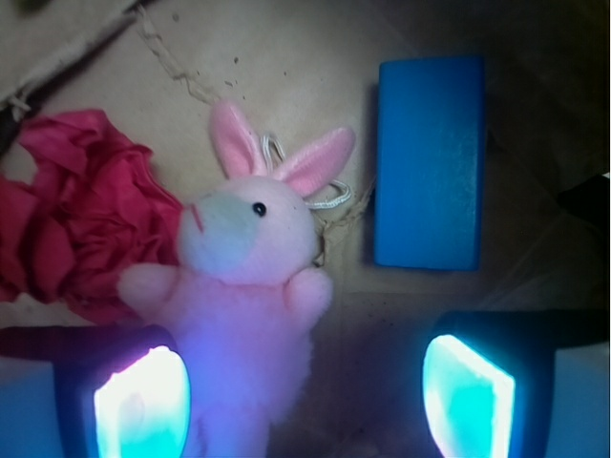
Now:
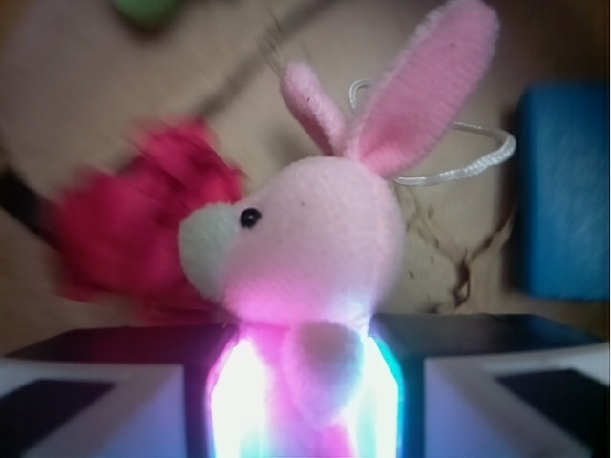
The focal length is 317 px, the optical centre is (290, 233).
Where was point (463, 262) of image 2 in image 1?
[324, 234]
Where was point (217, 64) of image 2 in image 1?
[79, 30]
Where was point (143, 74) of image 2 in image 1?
[11, 41]
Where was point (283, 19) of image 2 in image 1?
out of view
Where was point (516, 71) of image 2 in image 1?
[380, 47]
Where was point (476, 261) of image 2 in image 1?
[335, 233]
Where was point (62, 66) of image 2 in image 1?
out of view
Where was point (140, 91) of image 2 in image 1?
[8, 57]
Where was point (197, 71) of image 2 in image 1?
[60, 36]
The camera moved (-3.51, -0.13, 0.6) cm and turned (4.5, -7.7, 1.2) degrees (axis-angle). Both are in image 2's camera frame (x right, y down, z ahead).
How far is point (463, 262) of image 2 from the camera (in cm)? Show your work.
In image 1: (324, 234)
Lens distortion: small
Without the rotation = (324, 234) rotated by (-4.5, 7.7, -1.2) degrees = (368, 258)
Parallax in x = 368 - 463 = -95 px
Pixels from centre = 368 - 290 = 78 px
Depth = (focal length * move right - pixels from centre * move ahead) / parallax = (317 * (-3.51) - 78 * 0.6) / (-95) = (-1112.67 - 46.8) / (-95) = -1159.47 / (-95) = 12.2 cm
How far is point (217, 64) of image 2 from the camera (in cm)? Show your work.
In image 1: (79, 30)
Lens distortion: too large to triangulate
Depth ~ 11.1 cm
